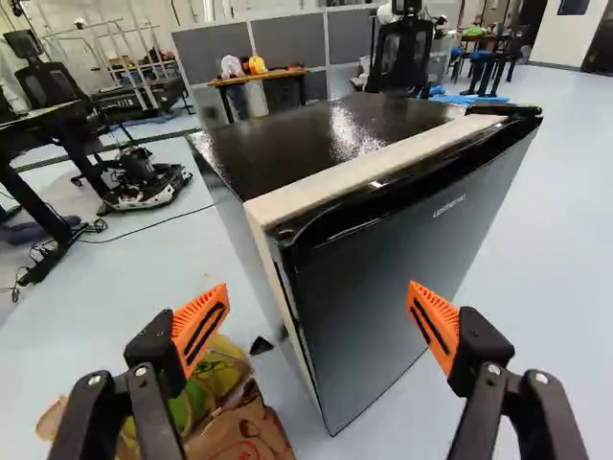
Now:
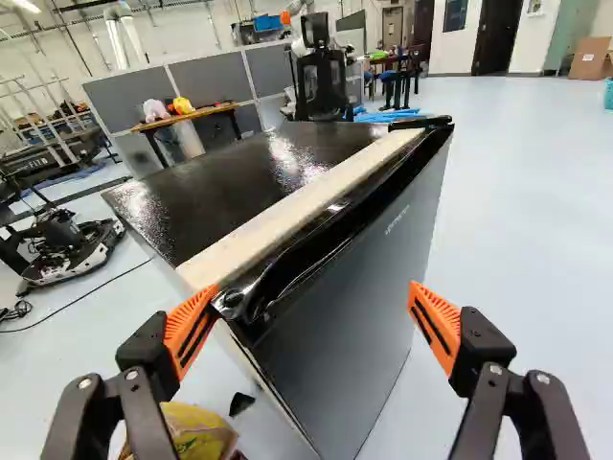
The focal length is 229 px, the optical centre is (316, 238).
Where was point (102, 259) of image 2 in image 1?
[169, 198]
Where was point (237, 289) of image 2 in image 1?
[290, 227]
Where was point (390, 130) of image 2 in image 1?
[467, 113]
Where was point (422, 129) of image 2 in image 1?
[504, 117]
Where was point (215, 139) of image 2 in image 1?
[280, 102]
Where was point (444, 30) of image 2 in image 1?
[559, 12]
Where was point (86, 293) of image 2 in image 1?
[151, 225]
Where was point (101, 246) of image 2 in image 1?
[169, 187]
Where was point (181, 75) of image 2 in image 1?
[260, 33]
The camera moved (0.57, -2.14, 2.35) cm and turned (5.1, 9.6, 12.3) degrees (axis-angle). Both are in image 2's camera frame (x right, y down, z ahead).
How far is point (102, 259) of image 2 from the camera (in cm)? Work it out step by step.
Same point in image 1: (169, 198)
Lens distortion: small
Without the rotation = (169, 198) rotated by (-5.1, -9.6, -12.3) degrees = (105, 255)
Shift in y = 255 - 259 = -4 px, too small to triangulate
Depth ≈ 163.3 cm
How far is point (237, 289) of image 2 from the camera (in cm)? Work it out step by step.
Same point in image 1: (290, 227)
Lens distortion: small
Without the rotation = (290, 227) rotated by (-5.1, -9.6, -12.3) degrees = (251, 257)
Shift in y = 257 - 289 = -32 px
Pixels from centre = 257 - 238 = 19 px
Depth = (focal length × move down - pixels from centre × move ahead) / shift = (229 × (-2.14) - 19 × 2.35) / (-32) = (-490.06 - 44.65) / (-32) = -534.71 / (-32) = 16.7 cm
